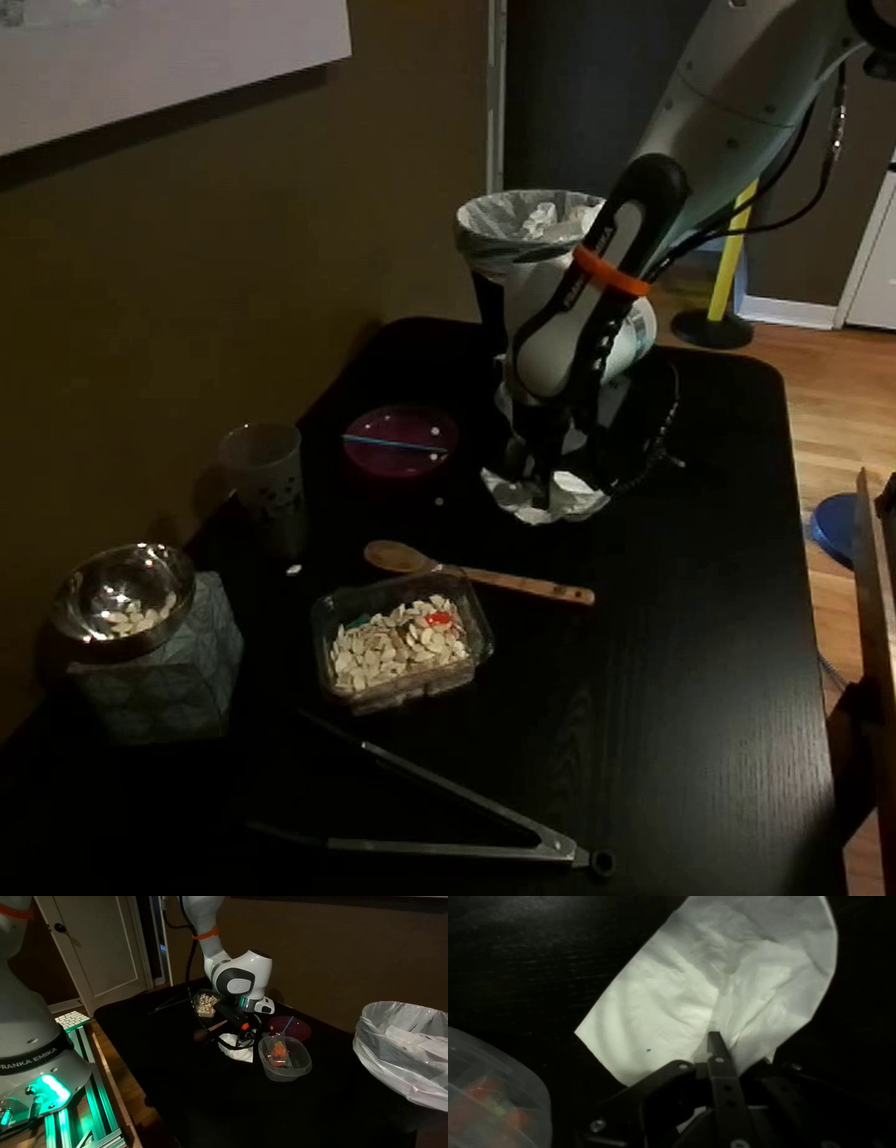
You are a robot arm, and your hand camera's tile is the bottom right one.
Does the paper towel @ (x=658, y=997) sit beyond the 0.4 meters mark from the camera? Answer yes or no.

No

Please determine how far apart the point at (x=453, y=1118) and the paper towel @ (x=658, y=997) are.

Roughly 0.131 meters

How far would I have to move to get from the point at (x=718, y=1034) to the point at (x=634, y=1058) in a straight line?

Roughly 0.057 meters

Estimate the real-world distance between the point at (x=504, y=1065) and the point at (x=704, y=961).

Roughly 0.140 meters

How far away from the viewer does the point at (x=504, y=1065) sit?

Roughly 0.162 meters

